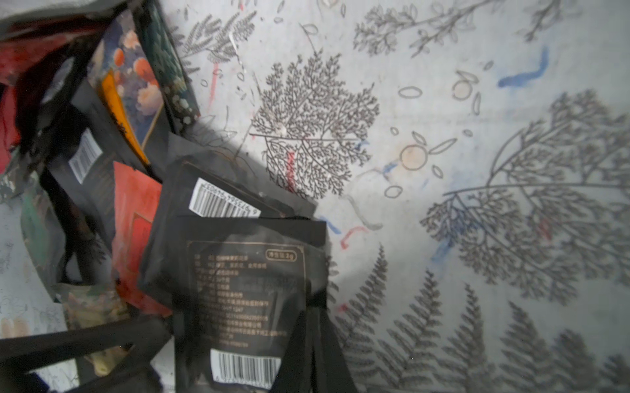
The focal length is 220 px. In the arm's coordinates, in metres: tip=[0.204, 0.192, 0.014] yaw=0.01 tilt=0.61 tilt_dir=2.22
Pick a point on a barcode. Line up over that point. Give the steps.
Barcode: at (235, 369)
Going straight down, the gripper lands at: (316, 317)
Gap right in the image ≈ -0.037 m
Gap up in the image ≈ -0.026 m
Image right, in the arm's axes = (cos(yaw), sin(yaw)) = (cos(0.01), sin(0.01)) = (1.000, 0.010)
Image up, in the arm's axes = (-sin(yaw), cos(yaw)) = (-0.010, 1.000)
Move = gap right · image right + gap up · image up = -0.037 · (1.000, 0.010) + (-0.026) · (-0.010, 1.000) = (-0.037, -0.026) m
New position = tip + move = (0.204, 0.192) + (-0.037, -0.026) = (0.167, 0.166) m
Distance to move = √((-0.037)² + (-0.026)²) = 0.045 m
Lined up before the move (within 0.02 m)? 0.045 ≥ 0.02, so no
